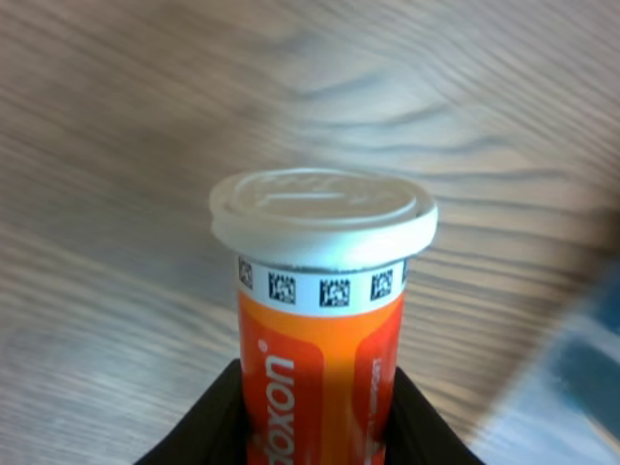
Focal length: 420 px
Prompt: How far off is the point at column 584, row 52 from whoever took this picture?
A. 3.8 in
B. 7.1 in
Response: B. 7.1 in

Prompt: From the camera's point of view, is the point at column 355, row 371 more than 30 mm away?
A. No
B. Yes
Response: B. Yes

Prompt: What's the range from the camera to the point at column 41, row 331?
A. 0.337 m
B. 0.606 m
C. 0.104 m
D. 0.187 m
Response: D. 0.187 m

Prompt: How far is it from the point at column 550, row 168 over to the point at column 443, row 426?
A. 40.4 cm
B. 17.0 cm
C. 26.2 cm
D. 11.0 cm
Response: B. 17.0 cm

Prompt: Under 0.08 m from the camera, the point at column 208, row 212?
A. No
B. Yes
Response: A. No

